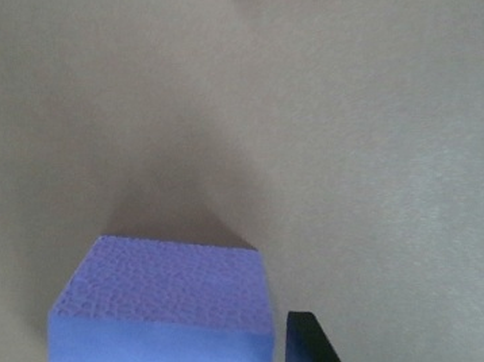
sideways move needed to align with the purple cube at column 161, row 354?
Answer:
right 9 millimeters
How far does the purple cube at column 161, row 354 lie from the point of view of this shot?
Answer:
roughly 134 millimeters
